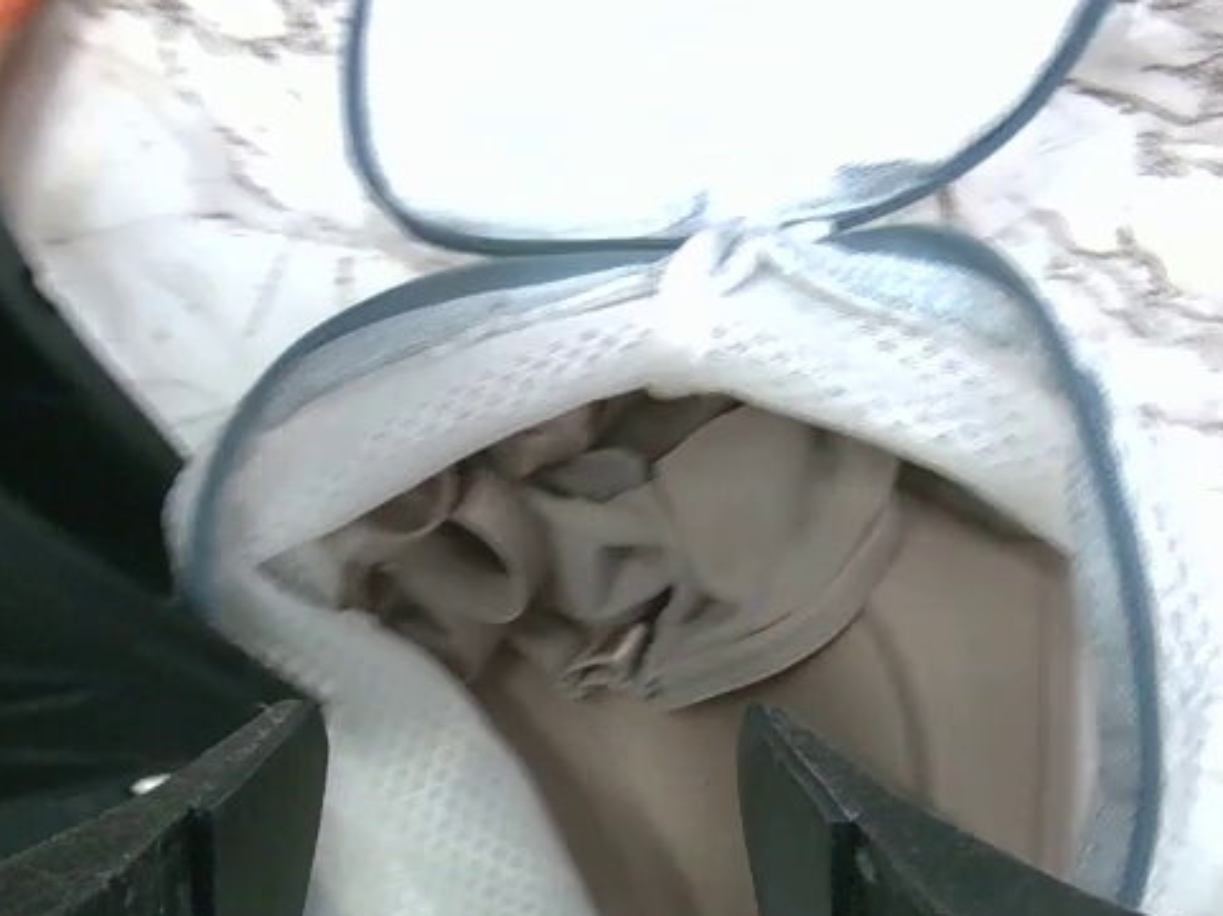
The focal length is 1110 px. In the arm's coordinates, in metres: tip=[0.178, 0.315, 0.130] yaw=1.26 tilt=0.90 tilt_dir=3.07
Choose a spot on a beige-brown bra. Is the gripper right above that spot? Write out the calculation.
Beige-brown bra: pixel (713, 558)
Going straight down, the gripper lands at: (649, 676)
Error right in the picture ≈ 0.015 m
Error up in the picture ≈ 0.024 m
Picture right, in the arm's axes = (cos(yaw), sin(yaw)) = (cos(1.26), sin(1.26)) = (0.306, 0.952)
Picture up, in the arm's axes = (-sin(yaw), cos(yaw)) = (-0.952, 0.306)
Move = error right * picture right + error up * picture up = 0.015 * (0.306, 0.952) + 0.024 * (-0.952, 0.306) = (-0.018, 0.022) m
Goal = tip + move = (0.178, 0.315) + (-0.018, 0.022) = (0.160, 0.337) m
Distance to move = sqrt((-0.018)^2 + 0.022^2) = 0.028 m
Lined up (within 0.02 m)? 0.028 >= 0.02, so no
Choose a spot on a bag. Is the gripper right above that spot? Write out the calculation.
Bag: pixel (507, 863)
Going straight down, the gripper lands at: (649, 676)
Error right in the picture ≈ -0.019 m
Error up in the picture ≈ -0.031 m
Picture right, in the arm's axes = (cos(yaw), sin(yaw)) = (cos(1.26), sin(1.26)) = (0.306, 0.952)
Picture up, in the arm's axes = (-sin(yaw), cos(yaw)) = (-0.952, 0.306)
Move = error right * picture right + error up * picture up = -0.019 * (0.306, 0.952) + (-0.031) * (-0.952, 0.306) = (0.024, -0.028) m
Goal = tip + move = (0.178, 0.315) + (0.024, -0.028) = (0.202, 0.287) m
Distance to move = sqrt(0.024^2 + (-0.028)^2) = 0.037 m
Lined up (within 0.02 m)? 0.037 >= 0.02, so no
